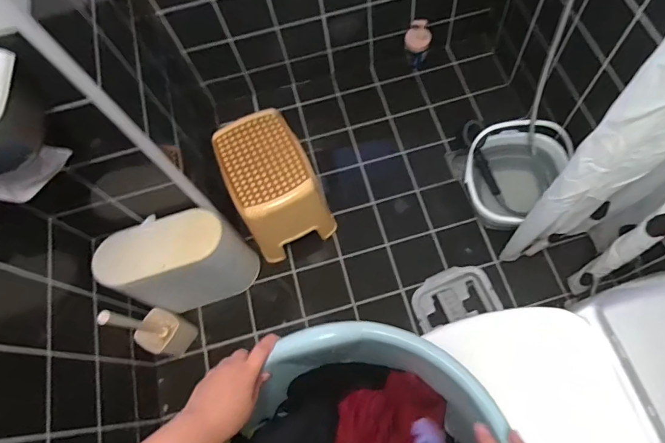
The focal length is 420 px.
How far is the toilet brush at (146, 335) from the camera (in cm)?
109.2
